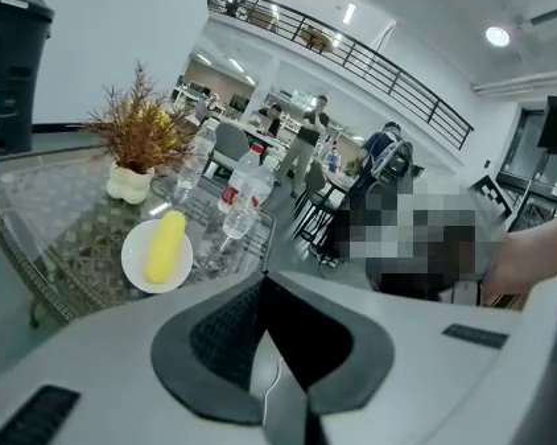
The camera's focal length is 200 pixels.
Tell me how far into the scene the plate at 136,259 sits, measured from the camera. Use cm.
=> 30.9 cm, roughly.
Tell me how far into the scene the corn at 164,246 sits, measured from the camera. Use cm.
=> 32.0 cm, roughly.
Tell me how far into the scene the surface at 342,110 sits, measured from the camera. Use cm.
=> 439.7 cm, roughly.
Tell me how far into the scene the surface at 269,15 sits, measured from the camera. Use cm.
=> 320.5 cm, roughly.
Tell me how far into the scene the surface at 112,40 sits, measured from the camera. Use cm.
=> 89.4 cm, roughly.
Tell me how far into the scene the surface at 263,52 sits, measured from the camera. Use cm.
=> 354.2 cm, roughly.
